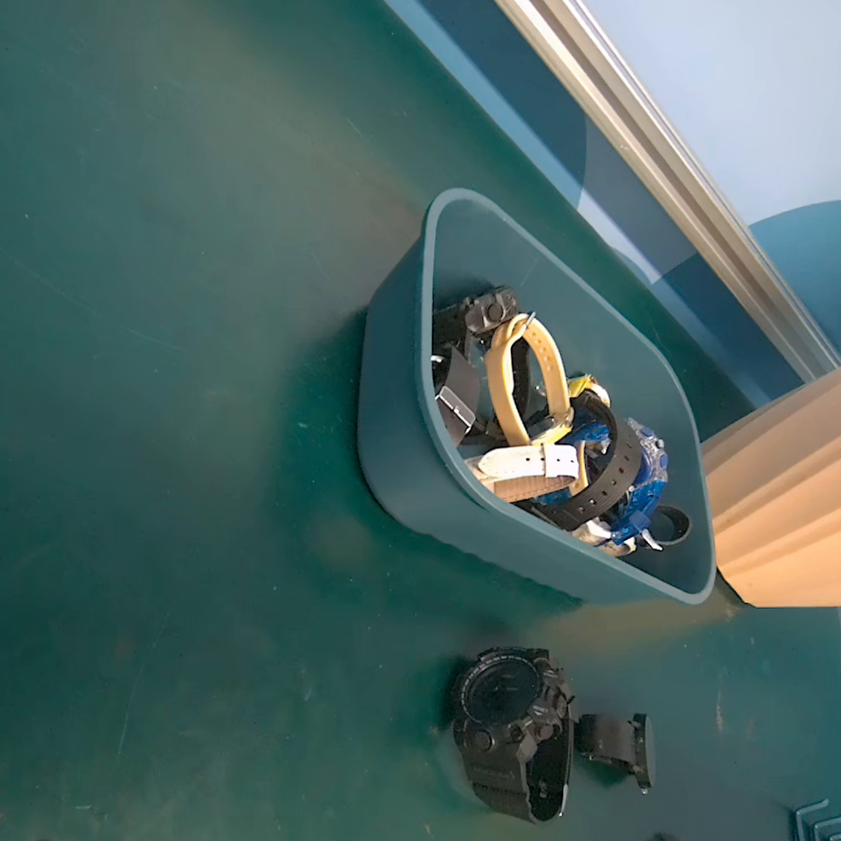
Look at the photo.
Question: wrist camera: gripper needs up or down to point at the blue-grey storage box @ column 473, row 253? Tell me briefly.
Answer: Up, as the camera sees it.

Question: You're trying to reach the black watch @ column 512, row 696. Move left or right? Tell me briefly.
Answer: Right, judging by the image.

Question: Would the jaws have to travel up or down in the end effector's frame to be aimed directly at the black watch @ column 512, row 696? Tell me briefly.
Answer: It's down in the gripper's frame.

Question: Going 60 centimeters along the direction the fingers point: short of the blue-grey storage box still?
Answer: no

